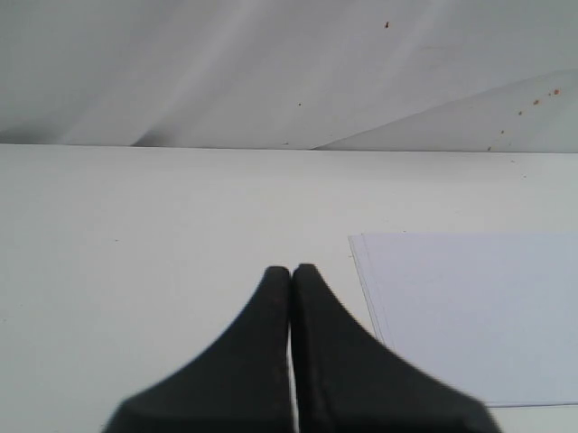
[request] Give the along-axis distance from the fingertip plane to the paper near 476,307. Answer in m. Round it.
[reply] 0.25 meters.
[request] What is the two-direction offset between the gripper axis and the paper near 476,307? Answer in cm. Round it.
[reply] Right by 17 centimeters, down by 17 centimeters.
